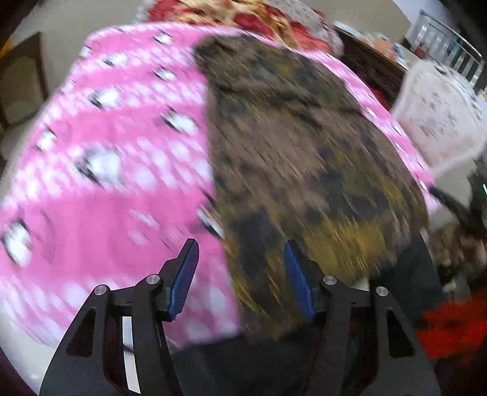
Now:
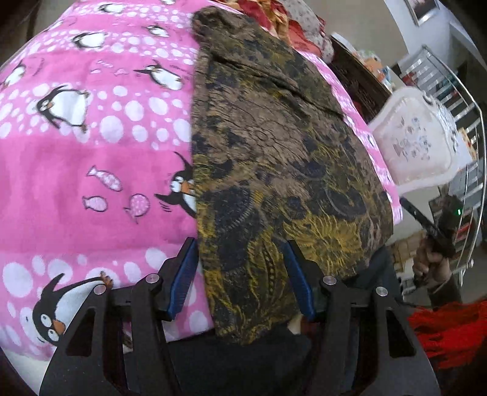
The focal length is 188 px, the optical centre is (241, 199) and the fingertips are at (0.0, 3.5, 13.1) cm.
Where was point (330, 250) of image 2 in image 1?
[351, 254]
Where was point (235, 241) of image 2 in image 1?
[257, 256]
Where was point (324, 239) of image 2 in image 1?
[344, 244]
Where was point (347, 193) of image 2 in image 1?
[368, 194]
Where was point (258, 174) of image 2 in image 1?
[275, 195]
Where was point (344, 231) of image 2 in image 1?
[366, 233]
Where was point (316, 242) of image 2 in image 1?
[336, 248]
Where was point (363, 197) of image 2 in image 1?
[387, 194]
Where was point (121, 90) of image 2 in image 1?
[145, 143]
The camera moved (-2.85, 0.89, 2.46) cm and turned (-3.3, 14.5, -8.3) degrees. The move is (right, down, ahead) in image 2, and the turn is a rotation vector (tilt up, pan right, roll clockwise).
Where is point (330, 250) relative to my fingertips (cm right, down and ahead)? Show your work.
Match in image 1: (351, 254)
Lens distortion: too large to triangulate
Depth ≈ 16.6 cm
Right of the camera ≈ 8.8 cm
Down from the camera ≈ 5.1 cm
Offset = (right, down, depth) - fingertips = (8.8, 5.1, 16.6) - (0.0, 3.5, 13.1) = (8.8, 1.6, 3.5) cm
Between the fingers? no
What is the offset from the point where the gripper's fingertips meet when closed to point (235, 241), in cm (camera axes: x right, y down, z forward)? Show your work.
Match in image 1: (257, 256)
Lens distortion: small
With the camera's turn undone = (257, 256) rotated by (3.3, -14.5, 8.3) degrees = (202, 243)
Shift in x = 202 - 235 = -33 px
Pixels from centre = 202 - 241 = -39 px
Depth = (focal length * move right - pixels from centre * move ahead) / shift = (188 * (-2.85) - (-39) * 2.46) / (-33) = (-535.8 - (-95.94)) / (-33) = -439.86 / (-33) = 13.3 cm
Right of the camera = (x - centre x) * depth / focal length = (235 - 241) * 13.3 / 188 = -0.4 cm
Down from the camera = (y - centre y) * depth / focal length = (241 - 199) * 13.3 / 188 = 3.0 cm
Offset = (right, down, depth) - fingertips = (-0.4, 3.0, 13.3) - (0.0, 3.5, 13.1) = (-0.4, -0.5, 0.2) cm
Between the fingers? yes
